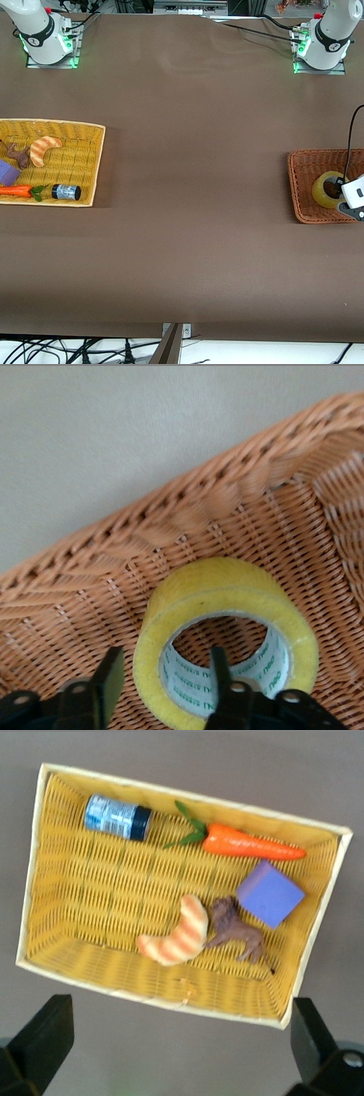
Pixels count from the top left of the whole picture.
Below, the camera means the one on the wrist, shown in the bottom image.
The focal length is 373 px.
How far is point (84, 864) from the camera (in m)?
0.534
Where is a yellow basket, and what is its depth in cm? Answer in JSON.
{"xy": [35, 878], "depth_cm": 47.8}
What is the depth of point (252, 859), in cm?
52.7
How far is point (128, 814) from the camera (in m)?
0.471
